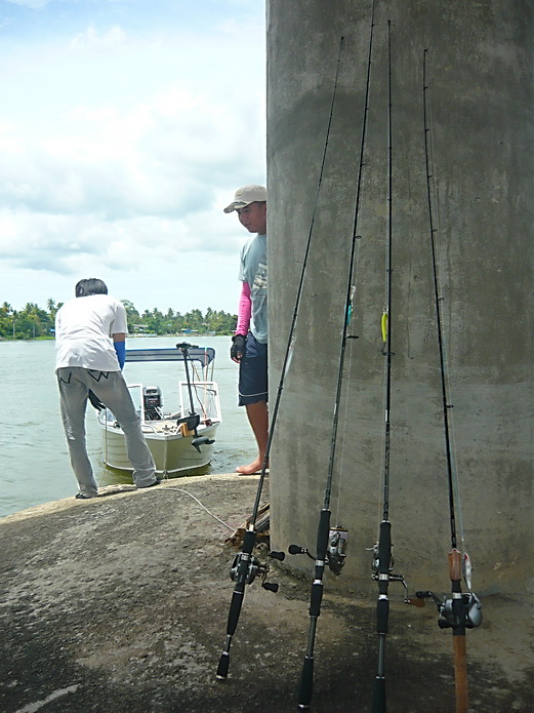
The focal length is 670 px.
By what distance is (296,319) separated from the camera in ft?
10.8

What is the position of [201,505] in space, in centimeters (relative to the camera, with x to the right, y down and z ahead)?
(-45, 101, 454)

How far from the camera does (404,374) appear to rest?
297cm

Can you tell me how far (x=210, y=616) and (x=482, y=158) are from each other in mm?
2360

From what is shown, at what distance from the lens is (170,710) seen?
7.50 ft

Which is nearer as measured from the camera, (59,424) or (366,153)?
(366,153)

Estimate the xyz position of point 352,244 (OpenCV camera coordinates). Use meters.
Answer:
(0.39, -0.51, 3.05)

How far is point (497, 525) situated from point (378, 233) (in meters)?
1.43

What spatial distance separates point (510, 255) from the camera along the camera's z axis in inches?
119

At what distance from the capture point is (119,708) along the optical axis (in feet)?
7.57

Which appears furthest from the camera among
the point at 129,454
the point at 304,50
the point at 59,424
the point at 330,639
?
the point at 59,424

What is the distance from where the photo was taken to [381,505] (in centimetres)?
303

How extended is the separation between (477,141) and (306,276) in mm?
975

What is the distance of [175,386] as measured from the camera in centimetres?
4084

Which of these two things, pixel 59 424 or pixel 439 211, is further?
pixel 59 424

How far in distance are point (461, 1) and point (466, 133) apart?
0.60 metres

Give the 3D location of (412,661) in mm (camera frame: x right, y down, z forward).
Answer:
(550, 1151, 2518)

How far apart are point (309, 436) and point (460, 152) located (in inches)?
58.1

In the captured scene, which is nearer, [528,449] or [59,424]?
[528,449]

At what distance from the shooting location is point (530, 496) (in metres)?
3.09

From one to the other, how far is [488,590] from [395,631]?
548 mm

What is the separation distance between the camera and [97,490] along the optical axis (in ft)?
19.0

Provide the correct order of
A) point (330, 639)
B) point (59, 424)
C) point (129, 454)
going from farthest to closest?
point (59, 424) > point (129, 454) > point (330, 639)
